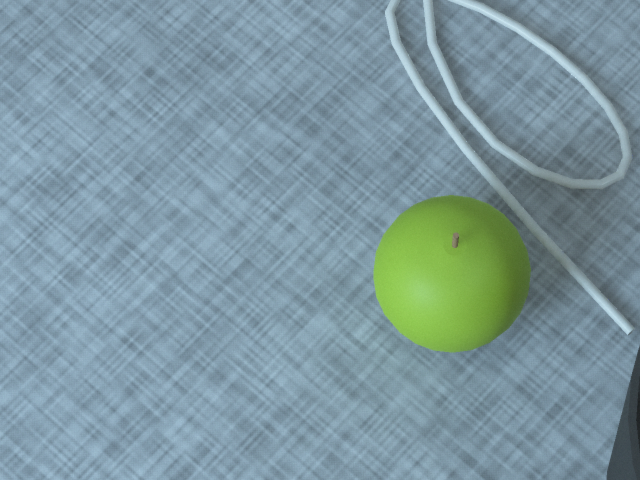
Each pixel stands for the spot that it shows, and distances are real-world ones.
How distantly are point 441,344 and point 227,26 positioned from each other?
0.194 meters

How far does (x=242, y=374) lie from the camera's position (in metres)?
0.964

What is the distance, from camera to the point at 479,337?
3.057 feet

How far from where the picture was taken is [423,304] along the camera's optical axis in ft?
3.023

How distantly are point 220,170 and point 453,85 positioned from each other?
0.364 ft

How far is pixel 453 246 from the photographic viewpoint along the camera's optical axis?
919 mm

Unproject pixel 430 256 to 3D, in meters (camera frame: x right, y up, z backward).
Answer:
(0.045, -0.007, -0.921)

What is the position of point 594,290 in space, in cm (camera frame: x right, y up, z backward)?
(11.8, -2.2, -97.3)

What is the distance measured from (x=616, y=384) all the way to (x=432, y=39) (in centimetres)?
18.0

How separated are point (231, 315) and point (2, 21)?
18.0 centimetres

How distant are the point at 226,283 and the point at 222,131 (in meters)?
0.073

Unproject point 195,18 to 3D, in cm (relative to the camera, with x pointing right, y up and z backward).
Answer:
(-5.7, 10.1, -103.3)

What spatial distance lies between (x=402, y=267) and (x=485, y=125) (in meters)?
0.109

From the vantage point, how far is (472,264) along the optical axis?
36.17 inches

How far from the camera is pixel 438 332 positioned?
927mm

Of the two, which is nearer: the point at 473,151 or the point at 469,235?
the point at 469,235

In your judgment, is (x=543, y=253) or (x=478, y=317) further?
(x=543, y=253)

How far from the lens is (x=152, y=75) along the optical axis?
3.352 ft

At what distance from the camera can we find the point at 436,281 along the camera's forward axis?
0.918m

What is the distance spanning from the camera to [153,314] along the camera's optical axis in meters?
0.976
